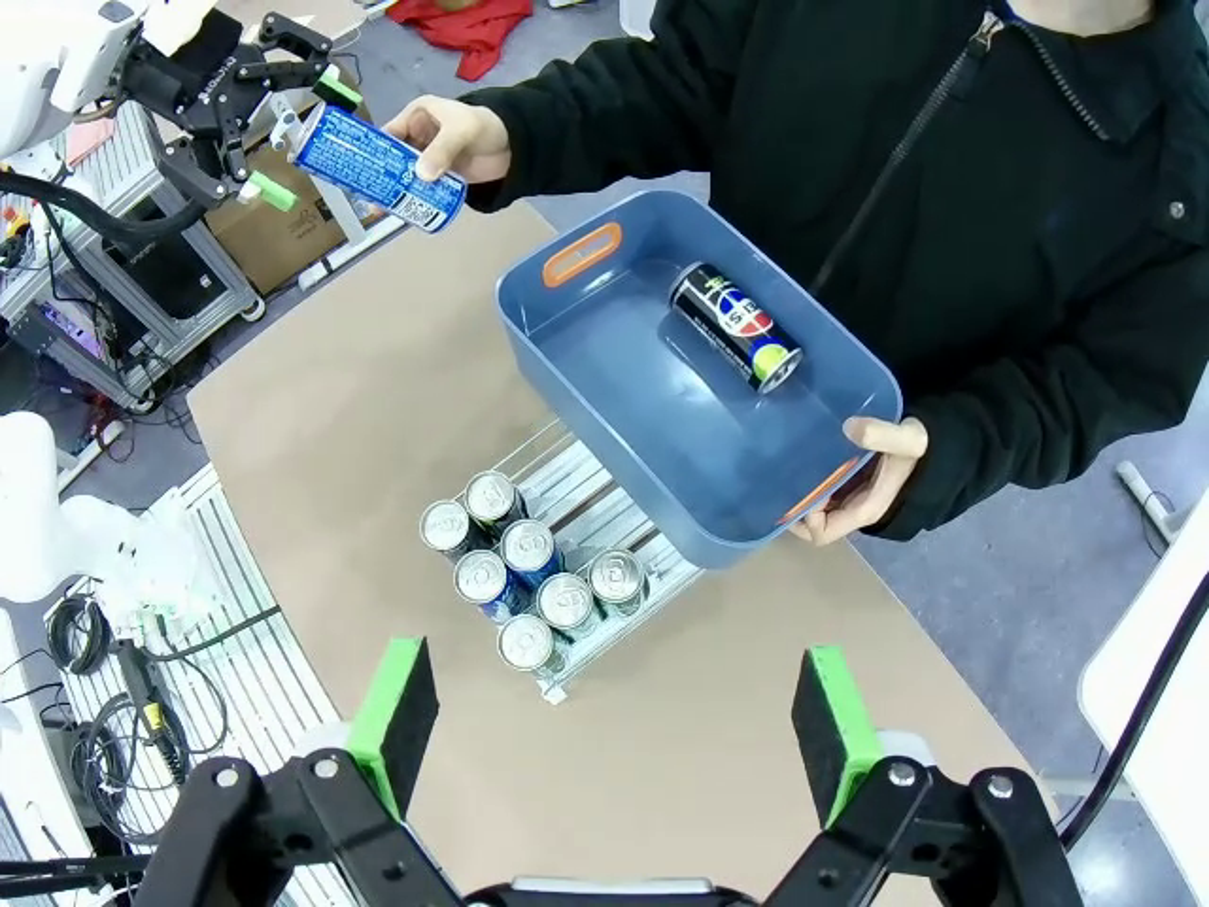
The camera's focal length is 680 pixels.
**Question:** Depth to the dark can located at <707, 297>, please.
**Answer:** roughly 532 mm

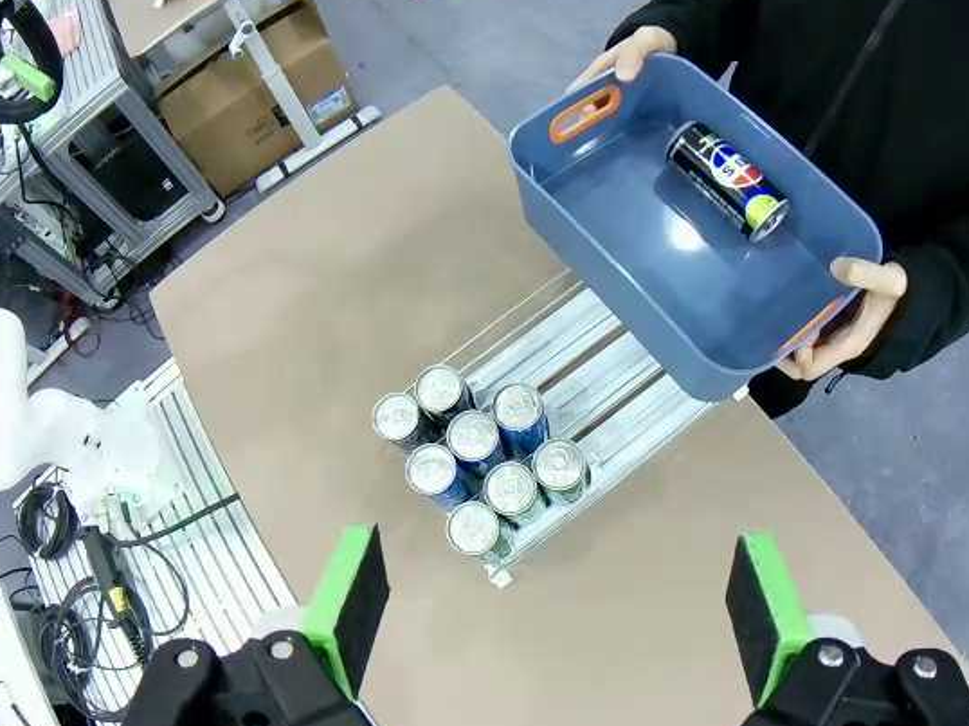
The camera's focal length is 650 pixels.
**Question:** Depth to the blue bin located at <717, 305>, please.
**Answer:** roughly 548 mm

